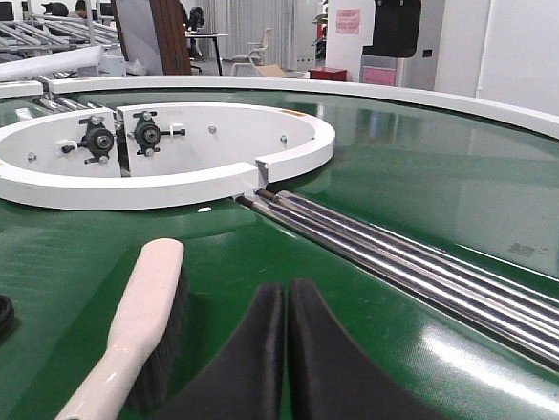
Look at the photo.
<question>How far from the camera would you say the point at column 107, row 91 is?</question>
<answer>Approximately 61.4 inches</answer>
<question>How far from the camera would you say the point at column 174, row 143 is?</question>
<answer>Approximately 45.3 inches</answer>
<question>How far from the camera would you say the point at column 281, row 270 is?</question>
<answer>Approximately 19.4 inches</answer>
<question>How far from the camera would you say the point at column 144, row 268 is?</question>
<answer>Approximately 15.1 inches</answer>
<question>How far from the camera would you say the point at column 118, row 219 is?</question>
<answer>Approximately 23.7 inches</answer>
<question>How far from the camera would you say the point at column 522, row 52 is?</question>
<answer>Approximately 125.3 inches</answer>
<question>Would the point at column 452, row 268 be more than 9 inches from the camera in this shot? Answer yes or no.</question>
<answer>Yes</answer>
